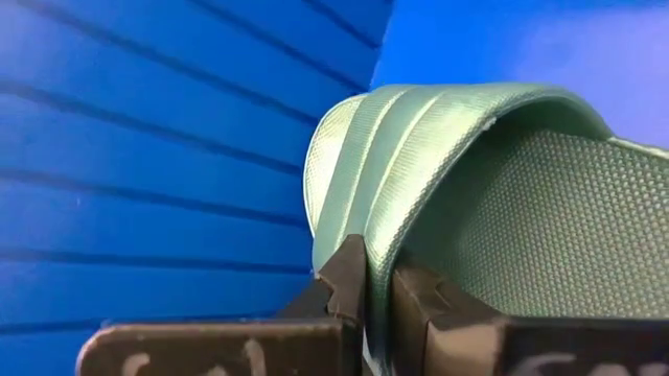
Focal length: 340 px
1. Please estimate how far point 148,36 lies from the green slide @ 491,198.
roughly 15.9 cm
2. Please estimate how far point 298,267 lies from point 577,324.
roughly 19.0 cm
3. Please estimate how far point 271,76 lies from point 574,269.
roughly 16.1 cm
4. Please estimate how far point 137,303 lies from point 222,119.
roughly 9.9 cm
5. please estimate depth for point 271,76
roughly 17.9 cm
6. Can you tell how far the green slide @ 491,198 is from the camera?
roughly 13.5 cm
